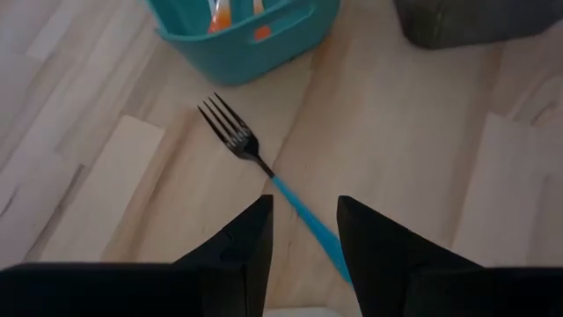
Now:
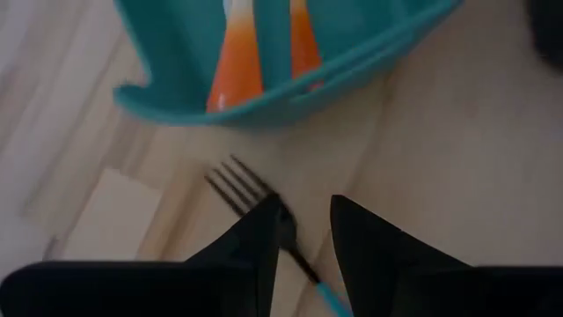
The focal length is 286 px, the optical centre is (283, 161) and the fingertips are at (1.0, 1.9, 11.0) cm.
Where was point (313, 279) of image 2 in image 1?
[271, 175]
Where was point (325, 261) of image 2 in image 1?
[280, 163]
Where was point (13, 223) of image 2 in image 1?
[49, 155]
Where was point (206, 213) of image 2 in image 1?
[191, 151]
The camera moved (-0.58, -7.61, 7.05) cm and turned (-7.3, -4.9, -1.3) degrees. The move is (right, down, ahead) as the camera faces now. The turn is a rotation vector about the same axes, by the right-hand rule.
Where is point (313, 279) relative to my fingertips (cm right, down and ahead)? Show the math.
Same point in image 1: (271, 175)
Lens distortion: small
With the camera's turn undone = (271, 175) rotated by (7.3, 4.9, 1.3) degrees = (296, 138)
Parallax in y = 138 − 279 = -141 px
Pixels from centre = 138 − 161 = -23 px
Depth = (focal length × move down − pixels from centre × move ahead) / parallax = (286 × (-7.61) − (-23) × 7.05) / (-141) = (-2176.46 − (-162.15)) / (-141) = -2014.31 / (-141) = 14.3 cm
Right of the camera = (x − centre x) × depth / focal length = (313 − 283) × 14.3 / 286 = 1.5 cm
Down from the camera = (y − centre y) × depth / focal length = (279 − 161) × 14.3 / 286 = 5.9 cm
Offset = (right, down, depth) − fingertips = (1.5, 5.9, 14.3) − (1.0, 1.9, 11.0) = (0.5, 4.0, 3.3) cm
Is that point where the fingertips would close? no
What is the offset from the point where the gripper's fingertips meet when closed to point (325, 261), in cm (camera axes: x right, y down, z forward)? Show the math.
Same point in image 1: (280, 163)
Lens distortion: small
With the camera's turn undone = (280, 163) rotated by (7.3, 4.9, 1.3) degrees = (305, 127)
Parallax in y = 127 − 261 = -134 px
Pixels from centre = 127 − 161 = -34 px
Depth = (focal length × move down − pixels from centre × move ahead) / parallax = (286 × (-7.61) − (-34) × 7.05) / (-134) = (-2176.46 − (-239.7)) / (-134) = -1936.76 / (-134) = 14.5 cm
Right of the camera = (x − centre x) × depth / focal length = (325 − 283) × 14.5 / 286 = 2.1 cm
Down from the camera = (y − centre y) × depth / focal length = (261 − 161) × 14.5 / 286 = 5.1 cm
Offset = (right, down, depth) − fingertips = (2.1, 5.1, 14.5) − (1.0, 1.9, 11.0) = (1.1, 3.2, 3.5) cm
Is that point where the fingertips would close? no
